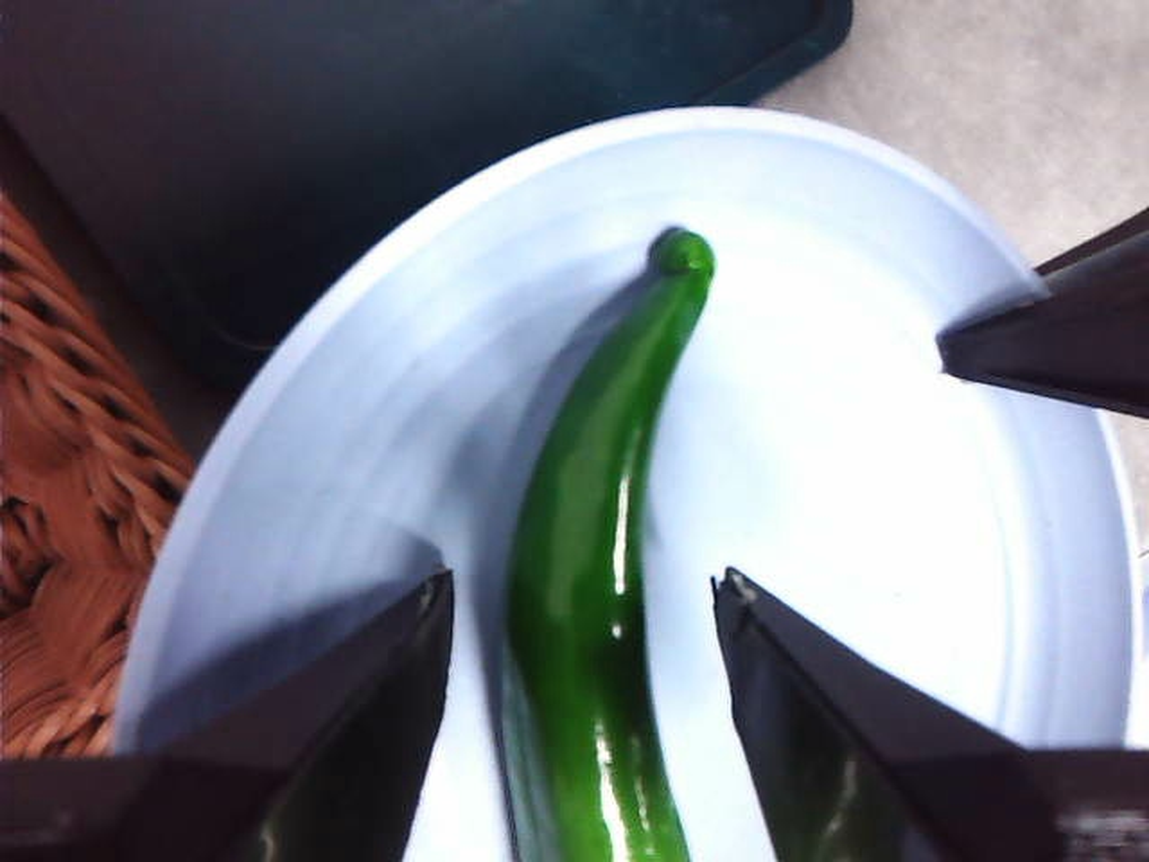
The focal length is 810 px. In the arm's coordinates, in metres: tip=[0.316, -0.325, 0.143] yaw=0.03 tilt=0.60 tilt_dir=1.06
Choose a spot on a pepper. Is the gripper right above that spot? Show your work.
Pepper: pixel (593, 573)
Going straight down, the gripper lands at: (594, 628)
Gap right in the image ≈ 0.000 m
Gap up in the image ≈ 0.008 m
Image right, in the arm's axes = (cos(yaw), sin(yaw)) = (cos(0.03), sin(0.03)) = (1.000, 0.030)
Image up, in the arm's axes = (-sin(yaw), cos(yaw)) = (-0.030, 1.000)
Move = gap right · image right + gap up · image up = 0.000 · (1.000, 0.030) + 0.008 · (-0.030, 1.000) = (0.000, 0.008) m
New position = tip + move = (0.316, -0.325) + (0.000, 0.008) = (0.316, -0.317) m
Length of the move = √(0.000² + 0.008²) = 0.008 m
Lined up (within 0.02 m)? 0.008 < 0.02, so yes
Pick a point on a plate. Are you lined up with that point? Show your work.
Plate: pixel (860, 467)
Going straight down, the gripper lands at: (594, 628)
Gap right in the image ≈ 0.075 m
Gap up in the image ≈ 0.030 m
Image right, in the arm's axes = (cos(yaw), sin(yaw)) = (cos(0.03), sin(0.03)) = (1.000, 0.030)
Image up, in the arm's axes = (-sin(yaw), cos(yaw)) = (-0.030, 1.000)
Move = gap right · image right + gap up · image up = 0.075 · (1.000, 0.030) + 0.030 · (-0.030, 1.000) = (0.074, 0.032) m
New position = tip + move = (0.316, -0.325) + (0.074, 0.032) = (0.390, -0.293) m
Length of the move = √(0.074² + 0.032²) = 0.081 m
Lined up (within 0.02 m)? 0.081 ≥ 0.02, so no
